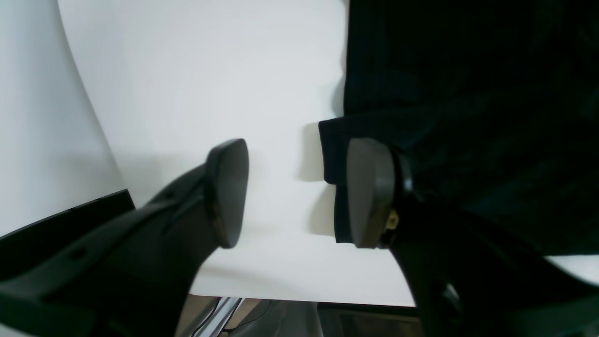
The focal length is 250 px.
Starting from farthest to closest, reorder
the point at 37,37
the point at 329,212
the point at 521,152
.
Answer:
1. the point at 37,37
2. the point at 329,212
3. the point at 521,152

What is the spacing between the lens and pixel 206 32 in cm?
21.0

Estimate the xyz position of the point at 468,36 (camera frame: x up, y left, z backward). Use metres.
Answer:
(0.080, -0.098, -0.150)

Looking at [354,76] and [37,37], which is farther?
[37,37]

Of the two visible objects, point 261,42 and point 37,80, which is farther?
point 37,80

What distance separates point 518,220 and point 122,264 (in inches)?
8.62

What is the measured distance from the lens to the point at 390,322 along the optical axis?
570 millimetres

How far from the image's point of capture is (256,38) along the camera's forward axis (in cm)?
19.5

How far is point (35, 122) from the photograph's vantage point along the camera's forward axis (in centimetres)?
36.0

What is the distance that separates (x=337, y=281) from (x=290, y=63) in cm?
19.5

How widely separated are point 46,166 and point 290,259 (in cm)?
41.3

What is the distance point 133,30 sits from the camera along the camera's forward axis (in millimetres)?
238

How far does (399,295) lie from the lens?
220 mm

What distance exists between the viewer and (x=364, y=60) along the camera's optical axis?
0.173m

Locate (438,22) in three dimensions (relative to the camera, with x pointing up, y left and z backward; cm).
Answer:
(9.0, -8.1, -15.3)

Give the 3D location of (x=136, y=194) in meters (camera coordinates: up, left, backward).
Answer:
(-0.030, 0.209, -0.315)

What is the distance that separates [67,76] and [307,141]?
0.335m

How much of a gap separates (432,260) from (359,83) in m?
0.137

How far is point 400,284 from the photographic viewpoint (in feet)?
0.706

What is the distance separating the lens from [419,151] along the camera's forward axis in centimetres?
17.9

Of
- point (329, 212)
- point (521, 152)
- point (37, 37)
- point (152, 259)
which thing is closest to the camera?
point (152, 259)

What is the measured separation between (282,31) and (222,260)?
0.243 meters

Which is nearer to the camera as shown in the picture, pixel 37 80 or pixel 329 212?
pixel 329 212
